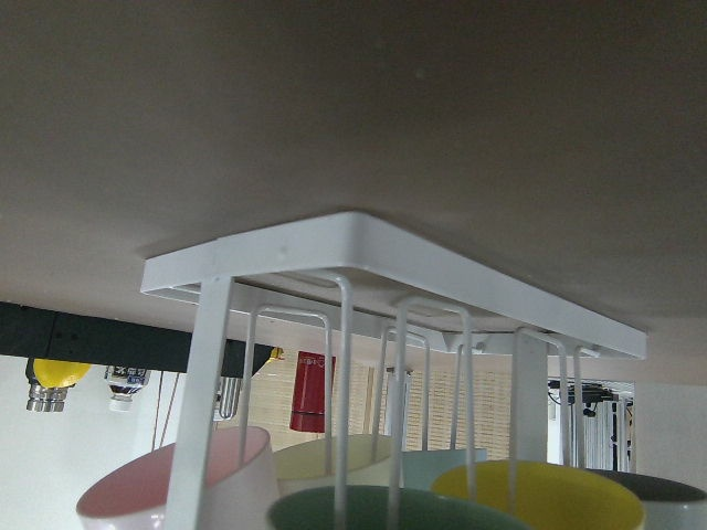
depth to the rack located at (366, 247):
13 cm
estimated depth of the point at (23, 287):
35 cm
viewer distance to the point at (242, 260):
16 cm
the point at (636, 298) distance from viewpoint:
20 cm
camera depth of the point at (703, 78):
7 cm
